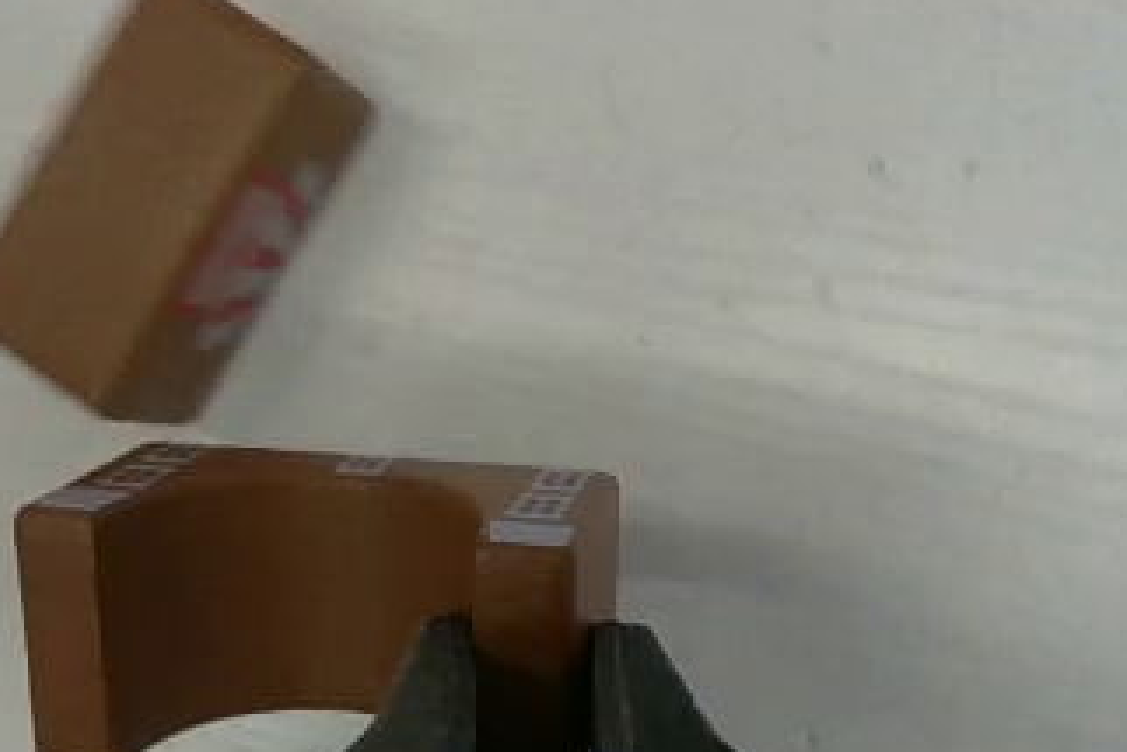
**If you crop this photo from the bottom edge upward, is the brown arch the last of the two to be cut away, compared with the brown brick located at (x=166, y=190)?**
no

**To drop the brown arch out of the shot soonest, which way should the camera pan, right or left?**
right

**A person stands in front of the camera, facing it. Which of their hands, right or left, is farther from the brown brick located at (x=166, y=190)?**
left

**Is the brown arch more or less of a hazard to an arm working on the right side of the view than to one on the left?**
less

